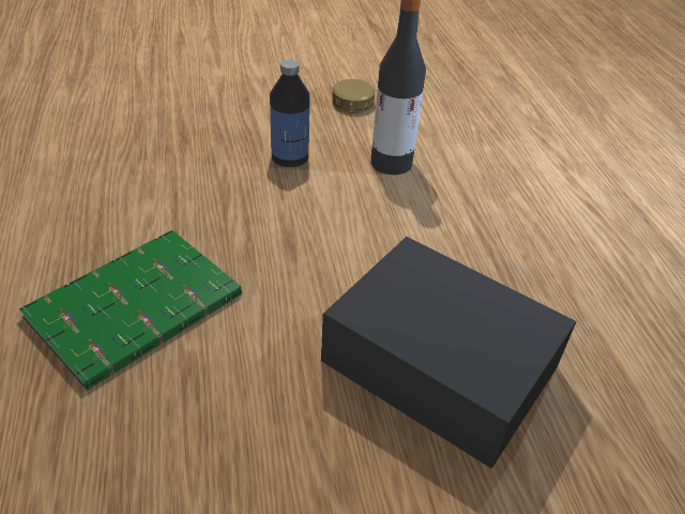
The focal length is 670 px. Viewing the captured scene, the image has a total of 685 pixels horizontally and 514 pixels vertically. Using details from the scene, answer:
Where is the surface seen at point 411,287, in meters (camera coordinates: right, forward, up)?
(0.087, 0.843, -0.039)

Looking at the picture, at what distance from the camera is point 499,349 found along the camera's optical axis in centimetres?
77.5

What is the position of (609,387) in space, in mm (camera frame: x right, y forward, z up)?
(343, 858, -167)

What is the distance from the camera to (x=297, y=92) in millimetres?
1099

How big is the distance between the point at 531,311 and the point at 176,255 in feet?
1.656

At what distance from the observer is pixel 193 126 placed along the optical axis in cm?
126.6

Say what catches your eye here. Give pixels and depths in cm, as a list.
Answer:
- bottle [399,96]: 107.9 cm
- book [128,306]: 89.6 cm
- can [353,95]: 131.4 cm
- box [445,346]: 77.4 cm

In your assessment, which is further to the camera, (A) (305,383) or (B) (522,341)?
(A) (305,383)

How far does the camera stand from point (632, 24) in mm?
1738

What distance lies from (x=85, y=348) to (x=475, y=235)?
604 millimetres

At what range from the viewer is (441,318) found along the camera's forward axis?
2.646 ft

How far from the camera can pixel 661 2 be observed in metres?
1.861

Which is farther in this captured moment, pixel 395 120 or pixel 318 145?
pixel 318 145

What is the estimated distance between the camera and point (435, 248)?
1.040 meters

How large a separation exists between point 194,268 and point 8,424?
0.310 meters

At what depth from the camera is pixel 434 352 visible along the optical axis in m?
0.766

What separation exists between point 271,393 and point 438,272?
0.860 ft

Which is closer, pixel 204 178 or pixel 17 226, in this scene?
pixel 17 226
